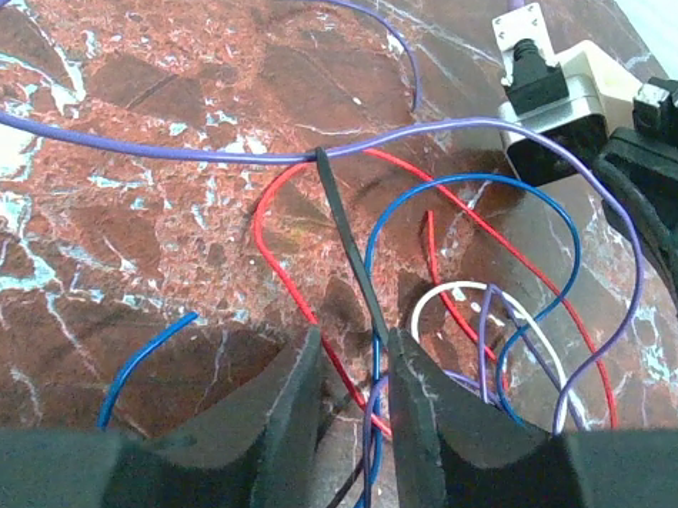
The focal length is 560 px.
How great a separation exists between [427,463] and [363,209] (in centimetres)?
12.8

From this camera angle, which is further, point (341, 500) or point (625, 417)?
point (625, 417)

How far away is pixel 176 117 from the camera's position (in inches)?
6.37

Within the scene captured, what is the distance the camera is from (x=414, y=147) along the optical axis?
22.2 cm

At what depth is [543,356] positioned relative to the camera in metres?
0.21

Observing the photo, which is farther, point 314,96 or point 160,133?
point 314,96

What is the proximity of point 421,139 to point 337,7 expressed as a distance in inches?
2.55

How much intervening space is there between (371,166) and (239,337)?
0.09m

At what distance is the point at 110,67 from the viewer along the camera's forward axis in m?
0.16

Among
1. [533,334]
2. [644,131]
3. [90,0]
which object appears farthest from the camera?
[533,334]

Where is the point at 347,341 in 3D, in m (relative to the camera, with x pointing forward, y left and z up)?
(0.163, -0.003, -0.026)

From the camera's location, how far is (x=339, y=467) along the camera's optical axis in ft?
0.47

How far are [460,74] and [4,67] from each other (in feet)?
0.64

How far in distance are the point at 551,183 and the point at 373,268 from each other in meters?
0.14

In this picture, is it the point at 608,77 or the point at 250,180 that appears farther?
the point at 608,77

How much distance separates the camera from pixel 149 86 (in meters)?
0.16

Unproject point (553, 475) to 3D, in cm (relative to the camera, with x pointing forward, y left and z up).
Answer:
(3.5, -1.4, -1.4)

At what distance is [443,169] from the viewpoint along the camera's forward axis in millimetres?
227

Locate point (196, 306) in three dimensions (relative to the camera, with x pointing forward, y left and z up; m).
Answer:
(0.141, 0.036, -0.013)

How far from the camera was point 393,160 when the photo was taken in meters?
0.21

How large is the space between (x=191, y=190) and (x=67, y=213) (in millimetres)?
33

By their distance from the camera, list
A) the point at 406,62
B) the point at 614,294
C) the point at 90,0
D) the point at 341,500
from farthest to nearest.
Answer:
the point at 614,294 → the point at 406,62 → the point at 90,0 → the point at 341,500

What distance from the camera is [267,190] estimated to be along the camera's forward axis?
0.556ft
